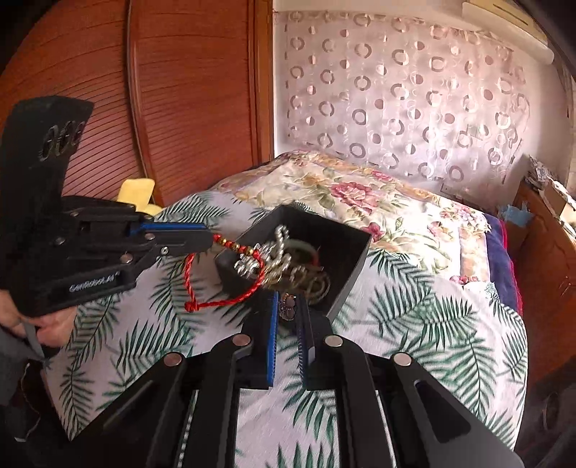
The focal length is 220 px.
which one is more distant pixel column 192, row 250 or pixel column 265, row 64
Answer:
Pixel column 265, row 64 is deeper.
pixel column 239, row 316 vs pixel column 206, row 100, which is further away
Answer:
It's pixel column 206, row 100.
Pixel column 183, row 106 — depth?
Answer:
That's 776 millimeters.
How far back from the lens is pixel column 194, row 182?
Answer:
1018 millimeters from the camera.
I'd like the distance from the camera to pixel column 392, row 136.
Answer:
That's 1608 millimeters.
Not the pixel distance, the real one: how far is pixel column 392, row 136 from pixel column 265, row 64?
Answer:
Best guess: 1363 millimeters.
